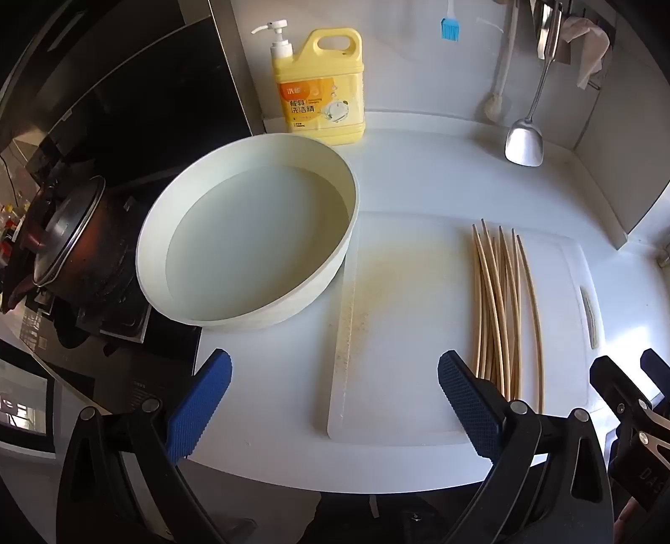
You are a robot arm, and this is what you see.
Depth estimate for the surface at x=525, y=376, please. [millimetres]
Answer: approximately 209 millimetres
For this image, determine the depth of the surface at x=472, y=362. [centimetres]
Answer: approximately 22.6 centimetres
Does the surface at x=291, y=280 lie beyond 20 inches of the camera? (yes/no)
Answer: no
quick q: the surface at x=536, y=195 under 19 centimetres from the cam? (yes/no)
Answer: no
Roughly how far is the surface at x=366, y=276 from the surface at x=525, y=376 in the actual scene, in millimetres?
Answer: approximately 218 millimetres
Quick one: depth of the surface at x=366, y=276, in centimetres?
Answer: approximately 28.5 centimetres
